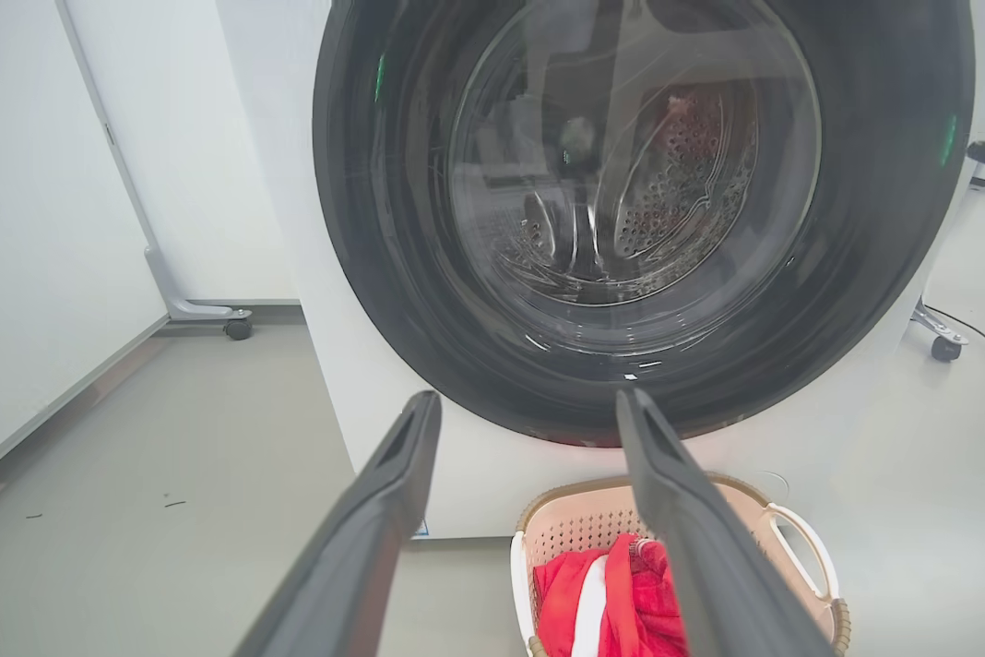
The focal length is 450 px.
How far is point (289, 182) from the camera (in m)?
0.35
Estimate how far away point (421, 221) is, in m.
0.36
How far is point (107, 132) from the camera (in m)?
0.86
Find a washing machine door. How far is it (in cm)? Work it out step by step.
Position in the image: (373, 231)
Edge pixels: (326, 224), (940, 224)
Size in pixels = 940 − 326 = 614 px
Real size ≈ 45.2 cm
Distance = focal length × real size ÷ size in pixels = 450 × 45.2 ÷ 614 = 33.1 cm
